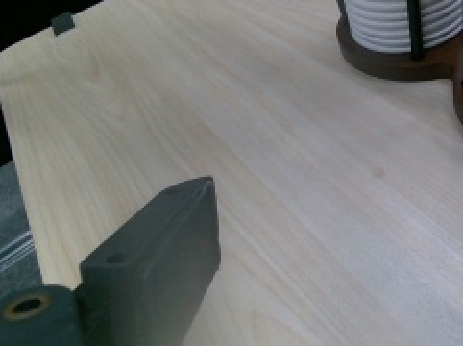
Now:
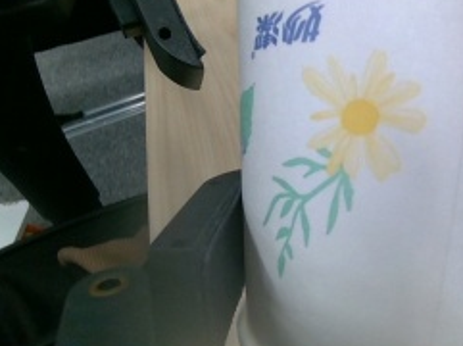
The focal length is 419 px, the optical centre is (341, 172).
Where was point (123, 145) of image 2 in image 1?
[32, 282]
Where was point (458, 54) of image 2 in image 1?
out of view
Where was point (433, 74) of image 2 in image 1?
out of view
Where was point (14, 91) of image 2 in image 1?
out of view
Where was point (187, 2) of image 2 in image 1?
[38, 71]
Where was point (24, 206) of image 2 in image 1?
out of view
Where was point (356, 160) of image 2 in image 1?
out of view
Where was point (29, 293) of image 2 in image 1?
out of view
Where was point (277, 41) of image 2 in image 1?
out of view
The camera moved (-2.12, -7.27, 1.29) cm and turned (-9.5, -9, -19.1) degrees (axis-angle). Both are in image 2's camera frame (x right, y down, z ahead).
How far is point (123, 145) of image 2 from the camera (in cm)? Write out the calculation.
Match in image 1: (32, 282)
Lens distortion: small
With the camera's turn undone = (32, 282) rotated by (9.5, 9, 19.1) degrees = (120, 120)
Disparity in y = 120 − 145 = -25 px
Pixels from centre = 120 − 172 = -52 px
Depth = (focal length × move down − pixels from centre × move ahead) / disparity = (419 × (-7.27) − (-52) × 1.29) / (-25) = (-3046.13 − (-67.08)) / (-25) = -2979.05 / (-25) = 119.2 cm
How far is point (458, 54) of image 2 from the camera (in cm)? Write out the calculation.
Match in image 1: out of view, so can't triangulate
Depth by eye ≈ 5.9 cm
